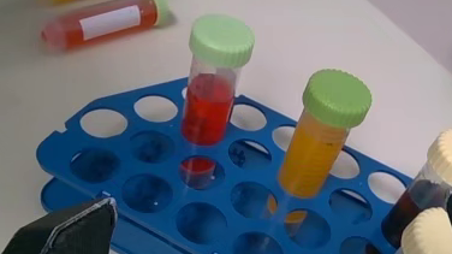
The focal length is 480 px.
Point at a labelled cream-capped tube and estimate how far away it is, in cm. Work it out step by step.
Location: (142, 10)
Edge pixels: (42, 40), (166, 2)
Size in the image = sqrt((166 - 42)^2 + (40 - 2)^2) = 130 px
Real size: about 11.5 cm
Depth = focal length * real size / size in the image = 480 * 11.5 / 130 = 42.5 cm
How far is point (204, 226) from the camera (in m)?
0.264
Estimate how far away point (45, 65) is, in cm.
37.4
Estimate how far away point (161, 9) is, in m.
0.427
